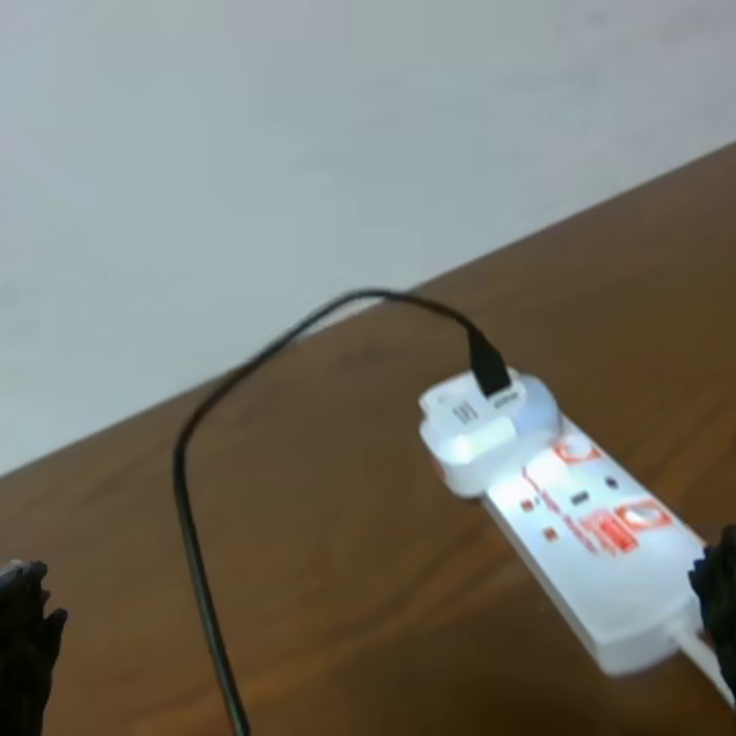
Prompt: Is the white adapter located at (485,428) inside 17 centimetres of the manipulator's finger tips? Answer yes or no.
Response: No

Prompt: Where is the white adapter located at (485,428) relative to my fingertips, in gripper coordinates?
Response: 6.5 centimetres right, 9.4 centimetres down, 21.5 centimetres forward

